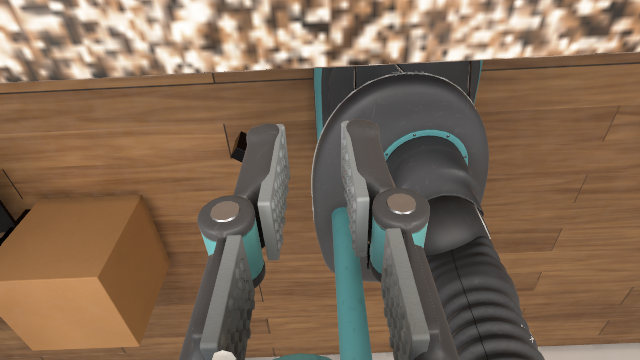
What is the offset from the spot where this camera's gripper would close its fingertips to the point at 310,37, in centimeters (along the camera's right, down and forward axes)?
(-0.2, -5.3, 1.5)

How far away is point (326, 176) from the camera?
2.570 ft

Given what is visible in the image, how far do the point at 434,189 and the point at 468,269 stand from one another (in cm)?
18.7

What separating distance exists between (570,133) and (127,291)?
1.484 m

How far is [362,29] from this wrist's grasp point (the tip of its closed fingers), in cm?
6.0

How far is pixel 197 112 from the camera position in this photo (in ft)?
3.834

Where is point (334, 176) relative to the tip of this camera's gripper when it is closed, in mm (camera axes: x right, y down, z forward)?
(31, -5, 645)

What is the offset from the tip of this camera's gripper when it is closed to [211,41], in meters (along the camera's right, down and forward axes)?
(-0.040, -0.051, 0.015)

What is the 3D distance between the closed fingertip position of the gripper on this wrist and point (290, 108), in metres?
1.054

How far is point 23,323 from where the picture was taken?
1199 mm

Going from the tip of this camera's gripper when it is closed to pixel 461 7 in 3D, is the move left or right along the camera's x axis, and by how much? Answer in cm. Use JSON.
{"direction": "right", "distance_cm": 5.5}

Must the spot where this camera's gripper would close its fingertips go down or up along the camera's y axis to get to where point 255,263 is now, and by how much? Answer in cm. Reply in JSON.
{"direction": "down", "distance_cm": 2.6}

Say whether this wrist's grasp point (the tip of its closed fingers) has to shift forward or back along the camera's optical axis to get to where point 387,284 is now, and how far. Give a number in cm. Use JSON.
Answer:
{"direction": "back", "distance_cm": 4.2}

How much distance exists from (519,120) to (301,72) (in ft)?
2.249

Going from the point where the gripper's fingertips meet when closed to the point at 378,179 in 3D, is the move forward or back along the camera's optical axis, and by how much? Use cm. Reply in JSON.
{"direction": "back", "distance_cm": 2.4}

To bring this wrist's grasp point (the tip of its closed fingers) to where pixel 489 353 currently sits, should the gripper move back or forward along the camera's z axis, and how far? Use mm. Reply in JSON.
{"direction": "forward", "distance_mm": 260}

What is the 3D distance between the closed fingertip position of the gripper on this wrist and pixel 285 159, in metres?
0.013

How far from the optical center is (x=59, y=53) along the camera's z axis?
0.154m

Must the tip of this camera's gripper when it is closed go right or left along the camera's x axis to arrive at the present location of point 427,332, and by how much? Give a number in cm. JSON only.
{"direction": "right", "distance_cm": 2.2}

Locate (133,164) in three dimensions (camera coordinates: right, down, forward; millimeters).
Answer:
(-611, -51, 1281)
